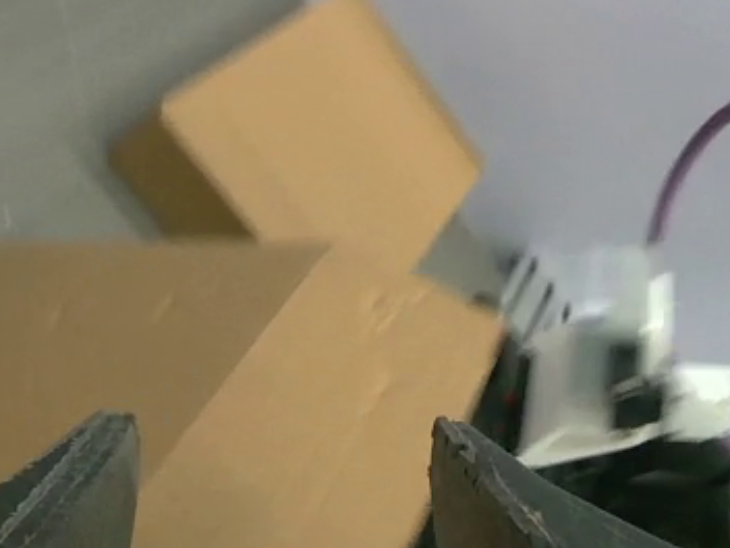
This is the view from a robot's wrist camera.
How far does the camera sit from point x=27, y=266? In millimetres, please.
299 millimeters
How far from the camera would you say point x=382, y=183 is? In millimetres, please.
575 millimeters
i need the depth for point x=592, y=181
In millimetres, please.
749 millimeters
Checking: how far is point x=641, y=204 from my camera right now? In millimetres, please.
743 millimeters
